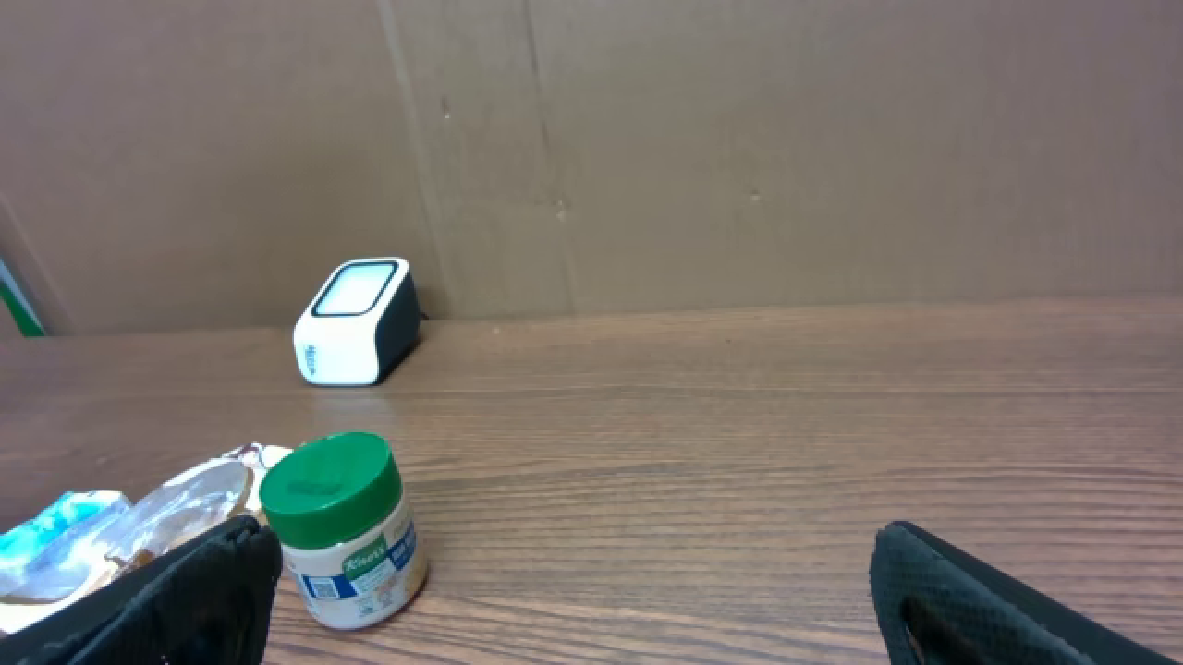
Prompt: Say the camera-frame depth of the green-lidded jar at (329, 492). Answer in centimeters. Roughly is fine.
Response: 29

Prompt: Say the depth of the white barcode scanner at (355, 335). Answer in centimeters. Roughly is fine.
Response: 56

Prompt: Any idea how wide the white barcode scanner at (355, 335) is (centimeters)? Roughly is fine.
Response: 11

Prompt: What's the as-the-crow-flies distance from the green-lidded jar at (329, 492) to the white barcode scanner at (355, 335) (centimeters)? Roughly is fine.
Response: 29

